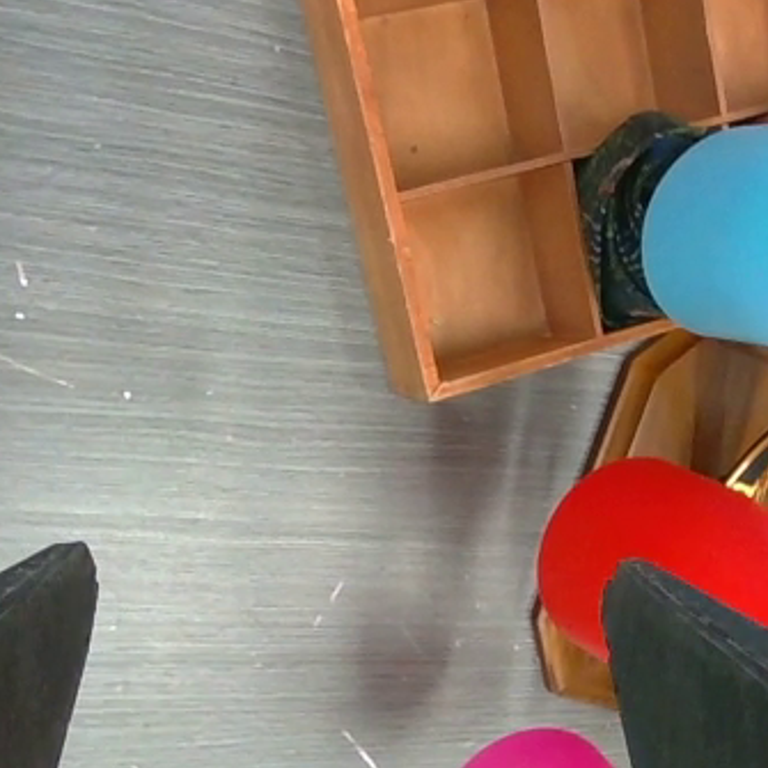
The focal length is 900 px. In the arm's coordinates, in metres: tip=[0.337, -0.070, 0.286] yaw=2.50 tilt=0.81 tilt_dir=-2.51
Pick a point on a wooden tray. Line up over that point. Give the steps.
Wooden tray: at (484, 72)
Going straight down, the gripper lands at: (177, 433)
Error right in the image ~ 0.144 m
Error up in the image ~ 0.170 m
Image right, in the arm's axes = (cos(yaw), sin(yaw)) = (cos(2.50), sin(2.50)) = (-0.801, 0.598)
Image up, in the arm's axes = (-sin(yaw), cos(yaw)) = (-0.598, -0.801)
Move = error right * image right + error up * image up = 0.144 * (-0.801, 0.598) + 0.170 * (-0.598, -0.801) = (-0.217, -0.050) m
New position = tip + move = (0.337, -0.070) + (-0.217, -0.050) = (0.120, -0.120) m
Distance to move = sqrt((-0.217)**2 + (-0.050)**2) = 0.223 m
Lined up to begin with (within 0.02 m)? 0.223 >= 0.02, so no
